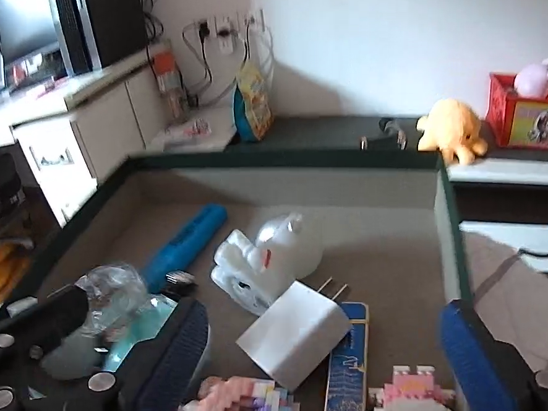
camera to the white charger block at [303, 324] distance pls
A rough figure will do.
Answer:
Approx. 18 cm
I'm about to grab the white charger block at [303, 324]. How wide is it? A rough figure will do.
Answer:
Approx. 5 cm
